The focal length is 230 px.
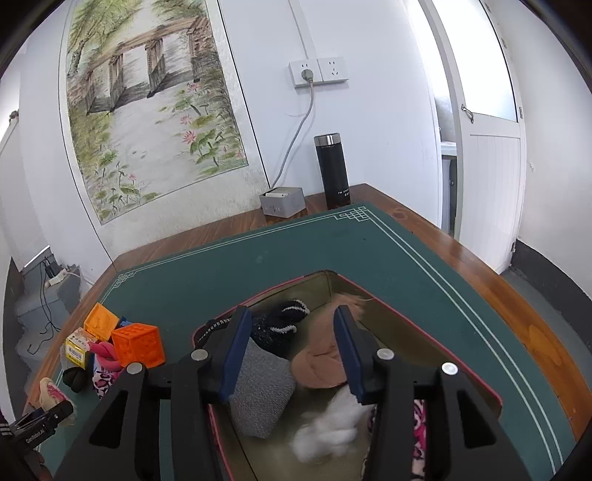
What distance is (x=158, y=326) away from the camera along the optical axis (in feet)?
1.06

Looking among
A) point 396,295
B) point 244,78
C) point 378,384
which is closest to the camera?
point 378,384

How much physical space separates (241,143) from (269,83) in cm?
21.2

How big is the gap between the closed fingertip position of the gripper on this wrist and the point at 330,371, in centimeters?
6.8

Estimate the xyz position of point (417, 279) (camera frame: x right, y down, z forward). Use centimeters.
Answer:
(17.9, 3.8, 28.7)

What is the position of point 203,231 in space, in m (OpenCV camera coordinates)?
(-0.271, -0.064, 0.664)

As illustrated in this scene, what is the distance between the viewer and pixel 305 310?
9.75 inches

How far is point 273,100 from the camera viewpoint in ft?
1.88

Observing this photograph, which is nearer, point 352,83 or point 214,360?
point 214,360

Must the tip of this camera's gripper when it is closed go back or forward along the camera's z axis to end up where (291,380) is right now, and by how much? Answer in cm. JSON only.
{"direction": "forward", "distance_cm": 3.5}

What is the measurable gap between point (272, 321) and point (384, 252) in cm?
23.5

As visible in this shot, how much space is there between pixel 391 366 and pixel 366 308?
6.03 inches

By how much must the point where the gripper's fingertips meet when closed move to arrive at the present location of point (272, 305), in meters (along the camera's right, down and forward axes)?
(-0.022, 0.024, 0.124)

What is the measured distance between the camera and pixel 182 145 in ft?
1.98

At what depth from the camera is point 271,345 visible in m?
0.21

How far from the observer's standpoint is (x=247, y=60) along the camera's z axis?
0.50m

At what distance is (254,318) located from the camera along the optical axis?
0.764 ft

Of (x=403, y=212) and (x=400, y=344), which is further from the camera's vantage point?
(x=403, y=212)

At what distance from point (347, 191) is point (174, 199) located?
55.7cm

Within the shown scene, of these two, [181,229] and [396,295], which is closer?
[396,295]

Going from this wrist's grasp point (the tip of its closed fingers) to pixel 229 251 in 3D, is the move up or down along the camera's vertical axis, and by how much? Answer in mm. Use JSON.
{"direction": "up", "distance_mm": 40}

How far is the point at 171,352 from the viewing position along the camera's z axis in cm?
26.8

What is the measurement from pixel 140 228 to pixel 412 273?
0.85 meters

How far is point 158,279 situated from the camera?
0.46 metres

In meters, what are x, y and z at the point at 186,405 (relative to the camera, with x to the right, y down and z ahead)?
(-0.031, 0.045, 0.050)

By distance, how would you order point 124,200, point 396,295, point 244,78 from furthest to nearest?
point 124,200, point 244,78, point 396,295

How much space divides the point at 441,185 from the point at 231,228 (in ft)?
2.67
